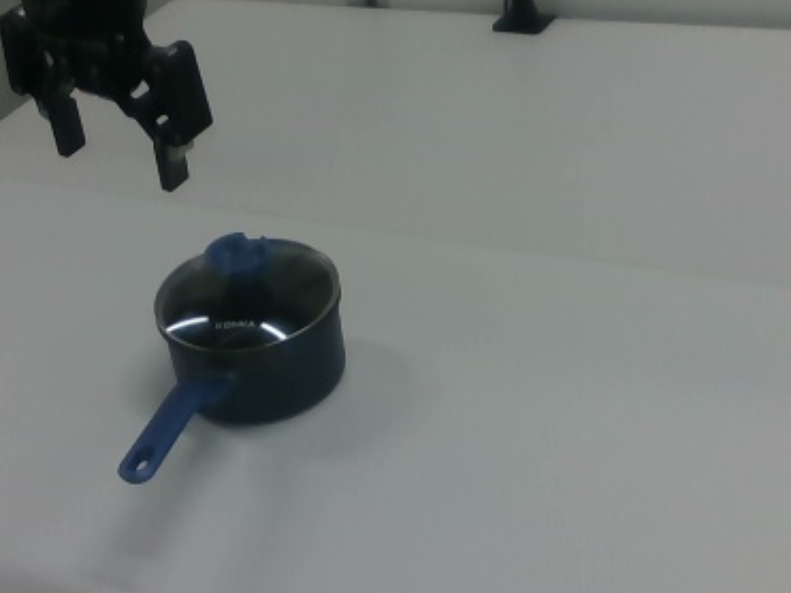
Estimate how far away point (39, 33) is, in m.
0.783
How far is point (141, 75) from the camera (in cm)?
82.0
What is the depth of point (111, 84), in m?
0.806
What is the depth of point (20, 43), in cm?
84.2
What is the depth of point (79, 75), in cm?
82.8
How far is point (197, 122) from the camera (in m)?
0.813
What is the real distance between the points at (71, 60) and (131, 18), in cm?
5.7
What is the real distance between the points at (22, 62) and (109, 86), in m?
0.082
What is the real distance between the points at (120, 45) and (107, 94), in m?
0.045
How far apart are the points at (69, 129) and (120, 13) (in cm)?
13.3
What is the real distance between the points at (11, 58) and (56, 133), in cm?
5.8
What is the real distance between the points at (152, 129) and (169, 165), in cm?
3.1
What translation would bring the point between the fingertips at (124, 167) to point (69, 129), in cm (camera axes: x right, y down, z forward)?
-3.9, -2.7, 0.8
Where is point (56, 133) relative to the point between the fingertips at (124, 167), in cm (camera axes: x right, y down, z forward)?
-4.7, -2.3, 0.1
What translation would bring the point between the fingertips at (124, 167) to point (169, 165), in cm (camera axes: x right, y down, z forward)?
3.5, 0.2, -3.9
